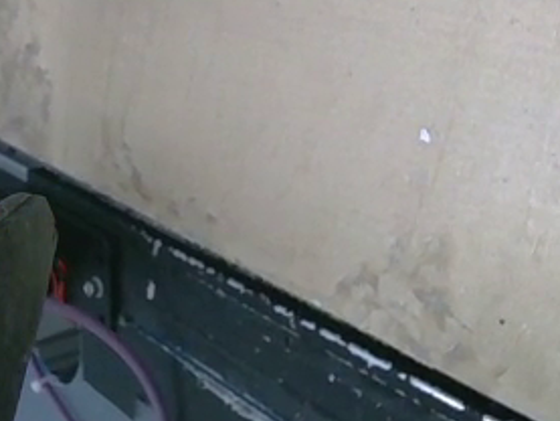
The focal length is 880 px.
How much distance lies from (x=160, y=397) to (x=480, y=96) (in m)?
0.301

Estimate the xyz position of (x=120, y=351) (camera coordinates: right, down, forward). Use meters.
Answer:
(-0.098, 0.085, 0.557)

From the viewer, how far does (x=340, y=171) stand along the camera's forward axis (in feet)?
1.271

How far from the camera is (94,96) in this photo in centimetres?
54.7

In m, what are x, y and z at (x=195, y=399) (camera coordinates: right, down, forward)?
(-0.047, 0.105, 0.507)

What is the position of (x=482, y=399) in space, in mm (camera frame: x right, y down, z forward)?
(81, 75, 355)

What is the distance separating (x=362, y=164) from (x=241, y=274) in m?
0.119

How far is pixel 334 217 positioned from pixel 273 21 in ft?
0.311

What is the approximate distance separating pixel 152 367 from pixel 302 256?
6.46 inches

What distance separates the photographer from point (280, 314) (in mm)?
439

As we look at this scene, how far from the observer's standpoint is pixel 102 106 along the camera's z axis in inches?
21.28

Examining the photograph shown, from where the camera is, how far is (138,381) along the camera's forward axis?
555 millimetres

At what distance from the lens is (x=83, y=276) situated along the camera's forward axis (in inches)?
22.52

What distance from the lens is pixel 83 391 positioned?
618mm

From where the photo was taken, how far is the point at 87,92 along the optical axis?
552mm

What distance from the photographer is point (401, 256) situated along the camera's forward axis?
370mm
